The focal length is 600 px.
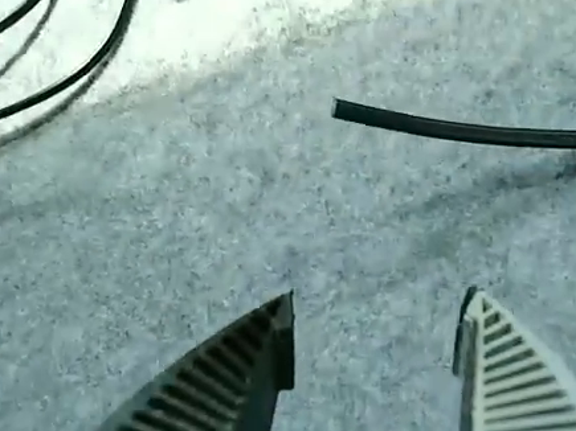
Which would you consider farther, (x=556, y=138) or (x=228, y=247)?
(x=228, y=247)

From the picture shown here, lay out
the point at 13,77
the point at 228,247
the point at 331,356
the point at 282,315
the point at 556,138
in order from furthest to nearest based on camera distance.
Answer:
the point at 13,77 > the point at 228,247 > the point at 331,356 > the point at 556,138 > the point at 282,315

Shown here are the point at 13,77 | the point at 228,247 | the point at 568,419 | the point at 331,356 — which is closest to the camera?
the point at 568,419

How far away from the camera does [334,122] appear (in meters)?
0.204

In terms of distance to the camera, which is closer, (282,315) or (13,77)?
(282,315)

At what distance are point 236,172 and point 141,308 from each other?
2.41 inches

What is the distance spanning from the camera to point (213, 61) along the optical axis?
22.9 centimetres

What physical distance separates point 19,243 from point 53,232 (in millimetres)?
18

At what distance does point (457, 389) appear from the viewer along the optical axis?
17.2cm

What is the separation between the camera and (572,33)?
17.7 cm

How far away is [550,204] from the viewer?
172 mm

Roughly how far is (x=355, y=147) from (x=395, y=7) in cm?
5.0

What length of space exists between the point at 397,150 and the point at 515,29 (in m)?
0.052

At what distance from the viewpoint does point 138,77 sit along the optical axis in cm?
24.2

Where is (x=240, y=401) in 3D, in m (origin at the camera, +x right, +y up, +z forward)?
(-0.008, -0.030, 0.097)

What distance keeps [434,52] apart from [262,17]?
0.220ft

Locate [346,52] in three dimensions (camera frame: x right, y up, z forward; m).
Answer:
(0.020, 0.056, 0.207)

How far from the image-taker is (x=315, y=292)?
19.5cm

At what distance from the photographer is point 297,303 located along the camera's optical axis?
7.77 inches

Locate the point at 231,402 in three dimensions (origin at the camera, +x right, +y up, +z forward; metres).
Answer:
(-0.009, -0.030, 0.096)

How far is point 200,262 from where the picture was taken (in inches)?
8.49

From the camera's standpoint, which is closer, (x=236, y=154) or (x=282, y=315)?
(x=282, y=315)

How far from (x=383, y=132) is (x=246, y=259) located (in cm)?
6.4
